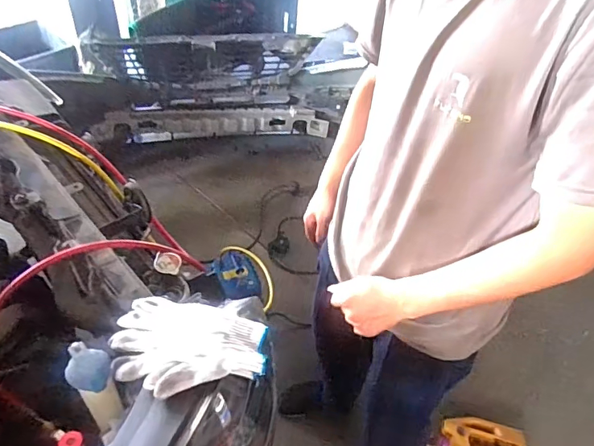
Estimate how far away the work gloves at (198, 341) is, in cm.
62.6
